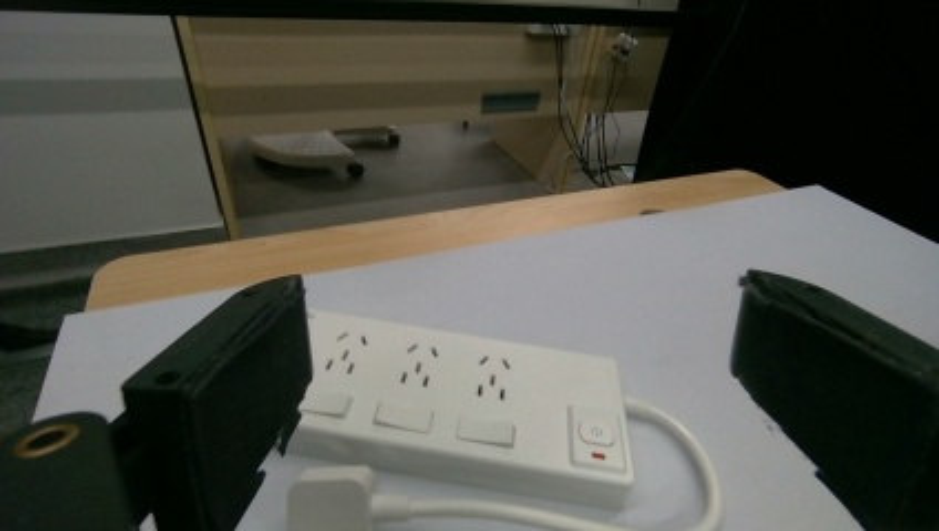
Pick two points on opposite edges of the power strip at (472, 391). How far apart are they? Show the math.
Real span ≈ 8.6 cm
Edges: (458, 481), (481, 339)
Span in pixels = √((481 − 458)² + (481 − 339)²) = 144 px
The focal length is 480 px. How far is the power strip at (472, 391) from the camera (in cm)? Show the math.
Distance from the camera = focal length × real span ÷ span in pixels = 480 × 8.6 ÷ 144 = 28.7 cm
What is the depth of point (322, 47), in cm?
125.2
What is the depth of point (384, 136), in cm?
207.5
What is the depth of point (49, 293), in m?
1.196
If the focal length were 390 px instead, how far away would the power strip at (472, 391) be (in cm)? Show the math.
Distance from the camera = focal length × real span ÷ span in pixels = 390 × 8.6 ÷ 144 = 23.3 cm
